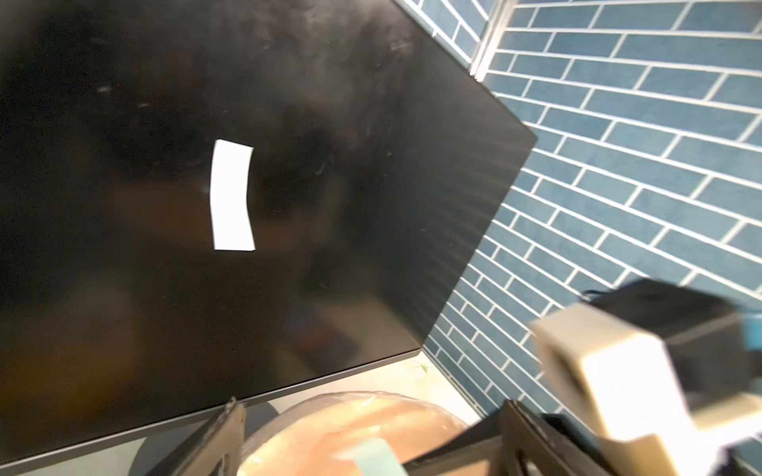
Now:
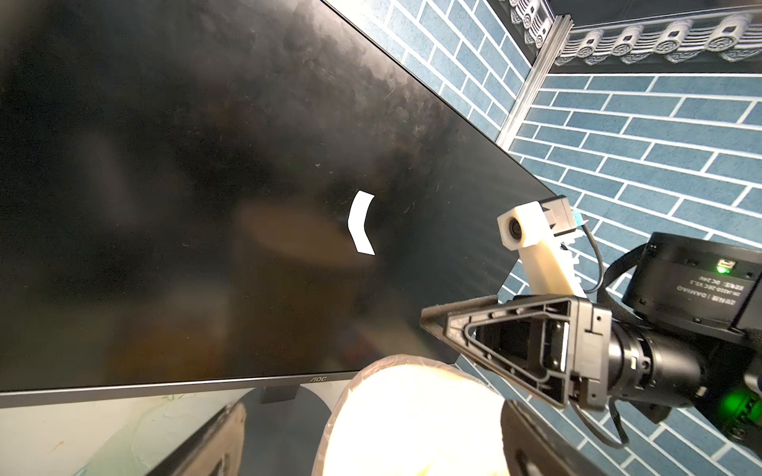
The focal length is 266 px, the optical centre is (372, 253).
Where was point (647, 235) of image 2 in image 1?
[636, 182]
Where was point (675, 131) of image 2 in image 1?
[677, 49]
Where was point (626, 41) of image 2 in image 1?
out of view
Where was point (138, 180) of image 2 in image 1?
out of view
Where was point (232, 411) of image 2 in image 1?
on the gripper
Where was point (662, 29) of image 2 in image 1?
out of view
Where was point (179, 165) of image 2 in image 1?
out of view
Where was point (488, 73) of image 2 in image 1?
out of view
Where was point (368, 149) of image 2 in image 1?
[215, 62]
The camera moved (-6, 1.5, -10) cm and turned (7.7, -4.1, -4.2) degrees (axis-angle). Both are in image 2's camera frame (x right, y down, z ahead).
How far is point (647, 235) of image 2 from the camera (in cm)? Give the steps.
Same point in image 1: (636, 182)
Lens distortion: small
With the camera's turn undone = (636, 182) rotated by (-7.7, 4.1, 4.2) degrees = (673, 236)
Parallax in x = 673 - 647 = 26 px
Pixels from centre = 673 - 372 = 301 px
Depth = (focal length * move right - pixels from centre * move ahead) / parallax = (266 * (-6) - 301 * (-10)) / 26 = (-1596 - (-3010)) / 26 = 1414 / 26 = 54.4 cm
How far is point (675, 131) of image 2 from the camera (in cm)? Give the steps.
Same point in image 1: (677, 49)
Lens distortion: small, but non-square pixels can throw off triangulation
Depth ~ 51.7 cm
